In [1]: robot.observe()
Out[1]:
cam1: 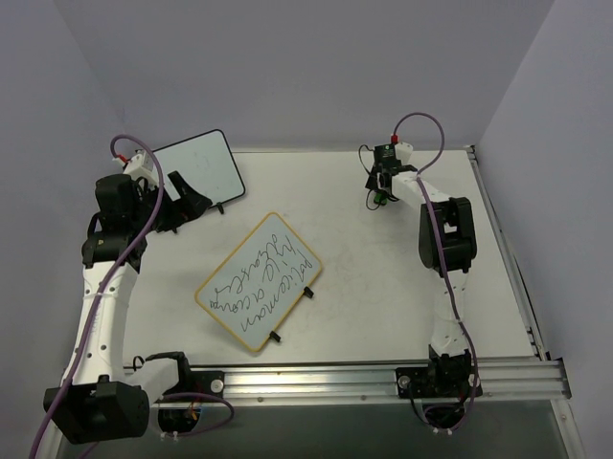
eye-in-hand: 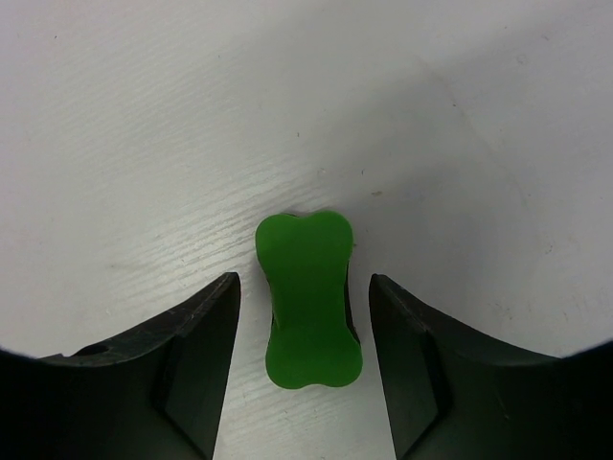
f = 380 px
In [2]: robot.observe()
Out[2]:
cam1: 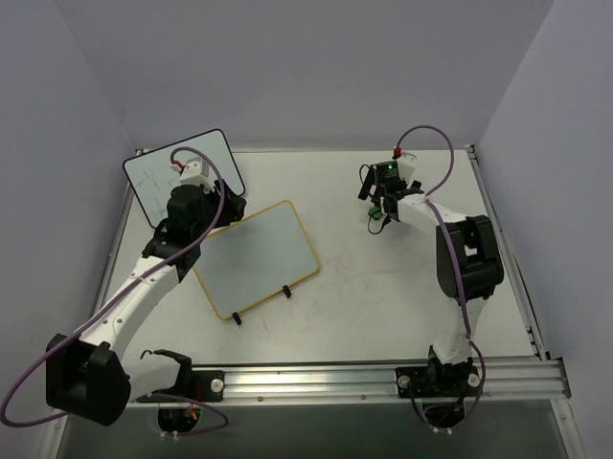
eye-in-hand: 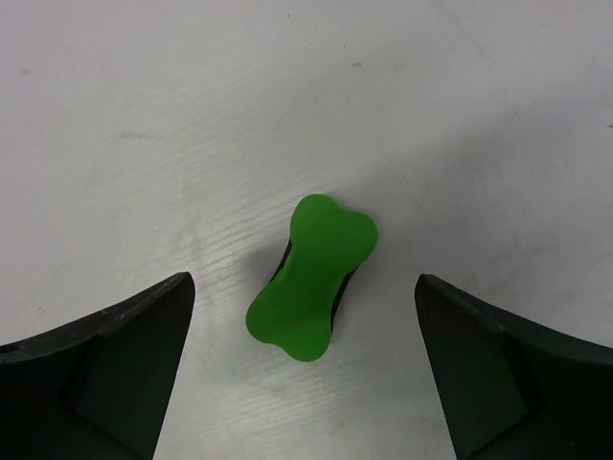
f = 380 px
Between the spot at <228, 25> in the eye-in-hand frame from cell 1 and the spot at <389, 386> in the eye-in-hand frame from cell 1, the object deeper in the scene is the spot at <228, 25> in the eye-in-hand frame from cell 1.
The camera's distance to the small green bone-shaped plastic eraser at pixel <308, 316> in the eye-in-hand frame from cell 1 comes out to 15.1 centimeters.
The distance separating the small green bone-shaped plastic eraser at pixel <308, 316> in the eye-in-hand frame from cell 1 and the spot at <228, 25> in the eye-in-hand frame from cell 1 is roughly 12.6 centimeters.
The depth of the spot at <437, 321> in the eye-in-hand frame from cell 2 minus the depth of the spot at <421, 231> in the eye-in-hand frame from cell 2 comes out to -5.4 centimeters.
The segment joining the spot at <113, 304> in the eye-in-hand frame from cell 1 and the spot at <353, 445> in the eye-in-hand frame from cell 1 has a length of 12.9 centimeters.
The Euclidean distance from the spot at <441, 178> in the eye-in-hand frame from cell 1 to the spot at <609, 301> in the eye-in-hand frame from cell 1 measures 8.8 centimeters.
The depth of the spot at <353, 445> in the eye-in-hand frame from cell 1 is 17.2 centimeters.
